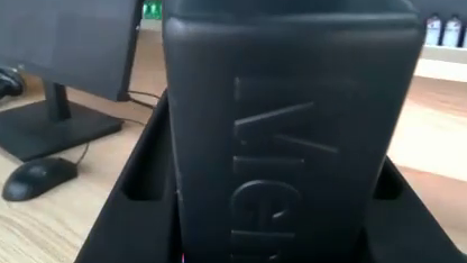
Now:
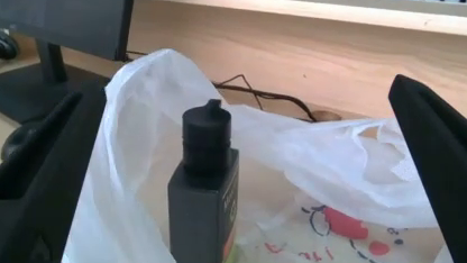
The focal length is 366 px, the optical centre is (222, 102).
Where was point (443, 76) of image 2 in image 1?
[439, 118]
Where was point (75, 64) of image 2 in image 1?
[80, 102]
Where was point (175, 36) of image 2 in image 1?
hidden
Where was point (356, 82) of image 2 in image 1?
hidden
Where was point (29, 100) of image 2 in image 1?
[33, 137]
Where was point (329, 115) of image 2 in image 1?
hidden
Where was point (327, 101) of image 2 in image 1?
hidden
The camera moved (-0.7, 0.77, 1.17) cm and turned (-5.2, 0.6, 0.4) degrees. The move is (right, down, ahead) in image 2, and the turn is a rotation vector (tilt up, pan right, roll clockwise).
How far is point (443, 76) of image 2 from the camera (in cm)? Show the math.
Match in image 1: (439, 118)
Lens distortion: small
Without the rotation = (439, 118) rotated by (5.2, -0.6, -0.4) degrees = (434, 83)
Disparity in x = 434 - 443 = -9 px, too small to triangulate
Depth by eye ~ 44.4 cm
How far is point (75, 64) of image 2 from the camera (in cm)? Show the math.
Match in image 1: (80, 102)
Lens distortion: small
Without the rotation = (80, 102) rotated by (5.2, -0.6, -0.4) degrees = (75, 70)
Disparity in y = 70 - 64 = 6 px, too small to triangulate
Depth by eye ~ 67.9 cm
